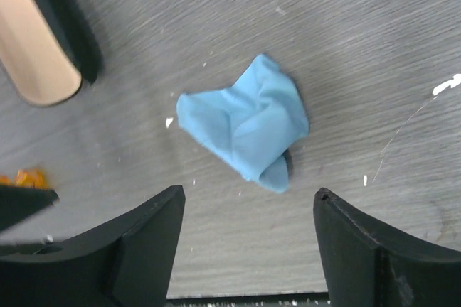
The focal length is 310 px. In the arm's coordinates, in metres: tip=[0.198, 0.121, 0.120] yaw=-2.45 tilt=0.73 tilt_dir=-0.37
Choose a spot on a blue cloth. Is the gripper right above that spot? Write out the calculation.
Blue cloth: at (244, 119)
Going straight down, the gripper lands at: (304, 146)
Gap right in the picture ≈ -0.049 m
Gap up in the picture ≈ 0.020 m
Picture right, in the arm's axes = (cos(yaw), sin(yaw)) = (cos(-2.45), sin(-2.45)) = (-0.770, -0.638)
Picture up, in the arm's axes = (-sin(yaw), cos(yaw)) = (0.638, -0.770)
Move = gap right × picture right + gap up × picture up = -0.049 × (-0.770, -0.638) + 0.020 × (0.638, -0.770) = (0.050, 0.016) m
Goal = tip + move = (0.198, 0.121) + (0.050, 0.016) = (0.248, 0.137) m
Length of the move = √(0.050² + 0.016²) = 0.052 m
Lined up (within 0.02 m)? 0.052 ≥ 0.02, so no
